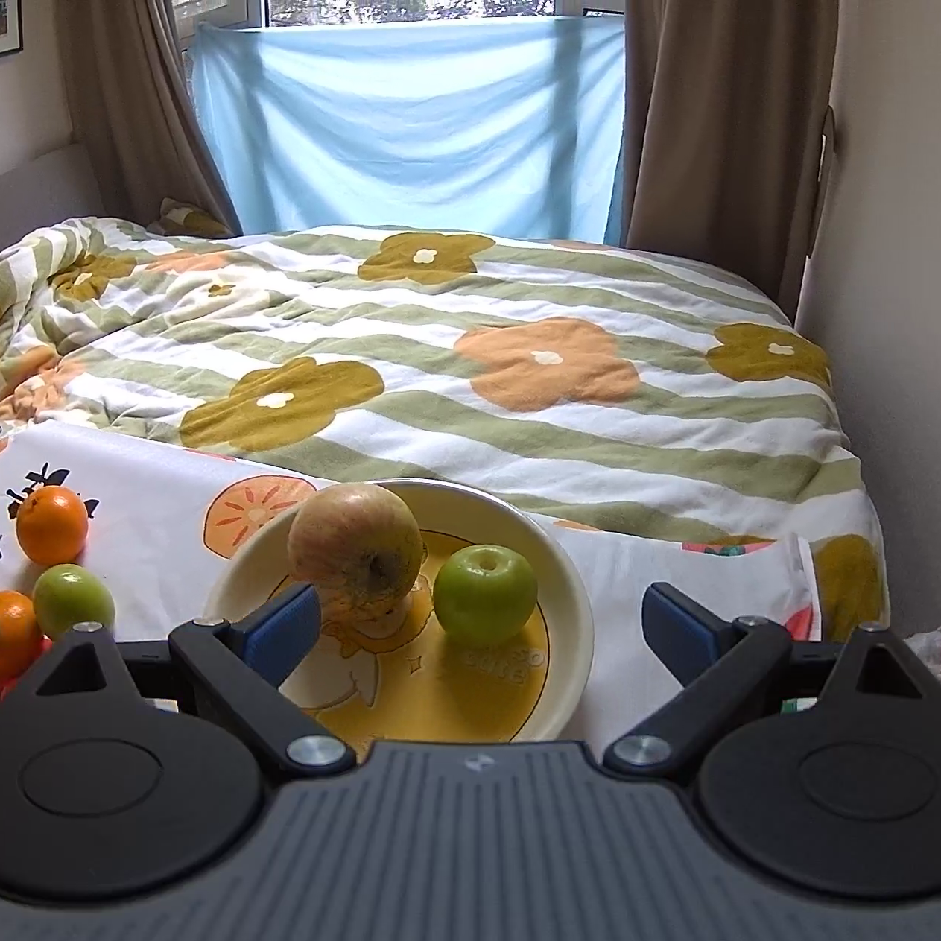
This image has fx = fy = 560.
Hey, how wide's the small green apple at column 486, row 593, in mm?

about 52 mm

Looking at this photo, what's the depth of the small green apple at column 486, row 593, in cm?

about 26.1 cm

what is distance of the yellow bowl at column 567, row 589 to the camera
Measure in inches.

about 11.1 in

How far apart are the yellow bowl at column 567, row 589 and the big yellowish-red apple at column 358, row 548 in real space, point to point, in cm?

about 10.9 cm

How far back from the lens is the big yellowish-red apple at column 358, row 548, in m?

about 0.263 m

